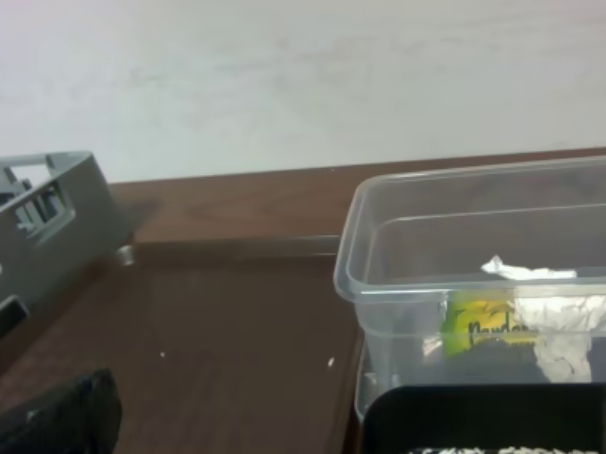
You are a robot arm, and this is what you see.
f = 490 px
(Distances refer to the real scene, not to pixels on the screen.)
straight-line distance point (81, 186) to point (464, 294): 43 centimeters
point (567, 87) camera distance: 51 centimeters
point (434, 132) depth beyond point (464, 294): 36 centimeters
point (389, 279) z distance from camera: 36 centimeters
